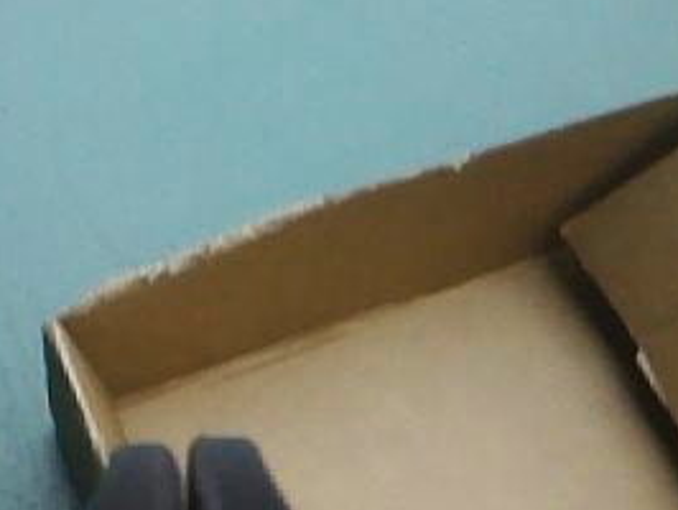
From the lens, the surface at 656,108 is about 44.4 cm away.
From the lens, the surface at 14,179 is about 52.2 cm away.
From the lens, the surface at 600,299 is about 53.8 cm away.
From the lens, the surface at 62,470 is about 47.4 cm away.
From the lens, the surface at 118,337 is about 42.5 cm away.
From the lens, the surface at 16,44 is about 55.1 cm away.
